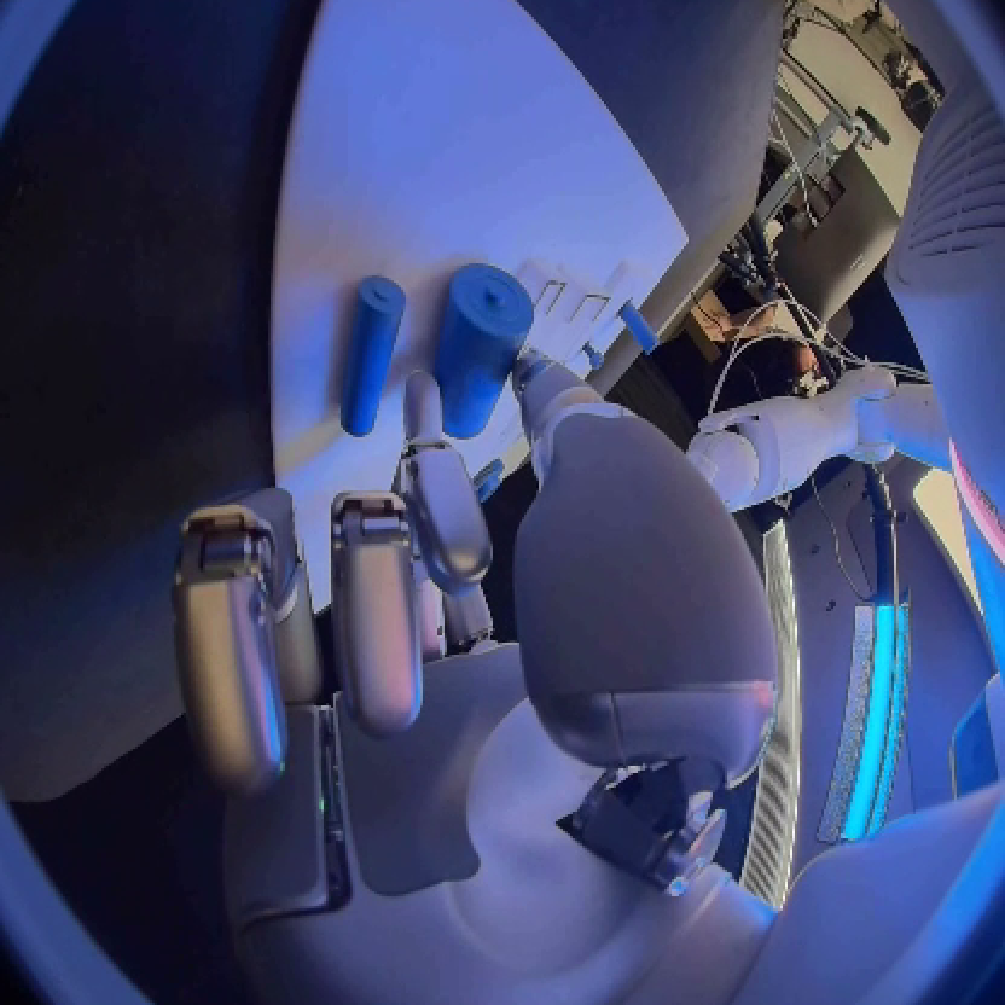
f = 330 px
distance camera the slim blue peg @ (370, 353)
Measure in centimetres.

The depth is 9.2 cm.

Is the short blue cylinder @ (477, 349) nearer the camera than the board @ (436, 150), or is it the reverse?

I'd say the board.

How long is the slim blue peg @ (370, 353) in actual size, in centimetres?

Roughly 4.9 cm at its longest.

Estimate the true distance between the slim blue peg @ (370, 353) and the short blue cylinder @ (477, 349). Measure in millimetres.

About 35 mm.

